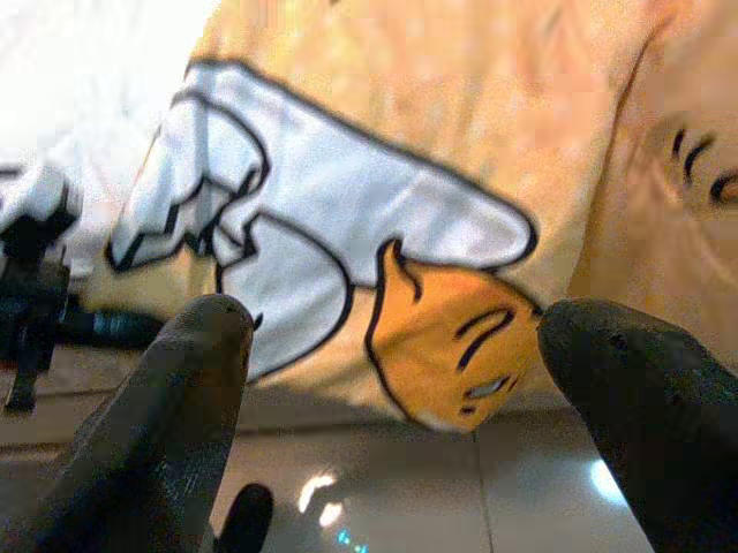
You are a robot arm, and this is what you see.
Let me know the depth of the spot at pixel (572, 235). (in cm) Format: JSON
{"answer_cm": 27.4}
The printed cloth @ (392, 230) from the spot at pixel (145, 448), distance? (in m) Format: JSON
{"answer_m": 0.247}
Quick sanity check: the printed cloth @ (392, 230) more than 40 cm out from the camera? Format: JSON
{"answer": false}
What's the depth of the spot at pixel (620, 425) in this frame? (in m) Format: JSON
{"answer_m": 0.079}
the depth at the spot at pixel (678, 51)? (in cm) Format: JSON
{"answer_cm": 24.6}
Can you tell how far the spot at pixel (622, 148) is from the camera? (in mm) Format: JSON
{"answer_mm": 270}
